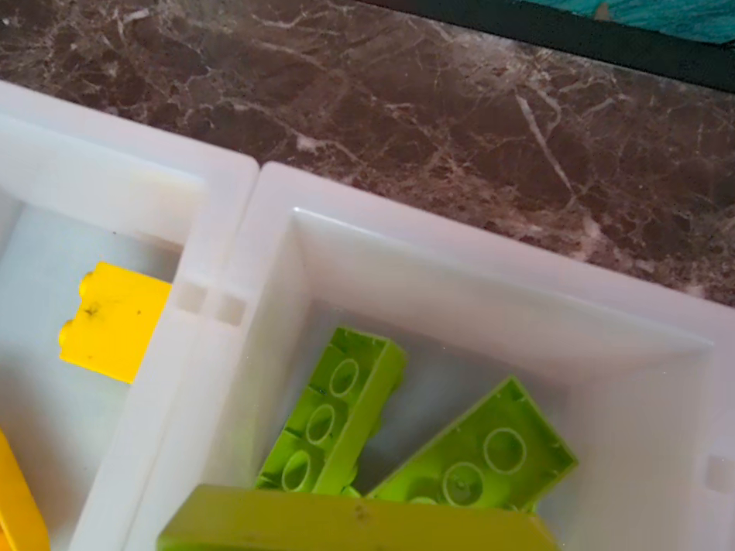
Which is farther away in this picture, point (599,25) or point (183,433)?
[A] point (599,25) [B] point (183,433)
A
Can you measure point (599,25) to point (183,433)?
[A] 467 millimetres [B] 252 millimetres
B
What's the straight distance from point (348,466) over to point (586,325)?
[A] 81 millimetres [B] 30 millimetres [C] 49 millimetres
A
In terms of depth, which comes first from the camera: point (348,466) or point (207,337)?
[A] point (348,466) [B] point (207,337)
B
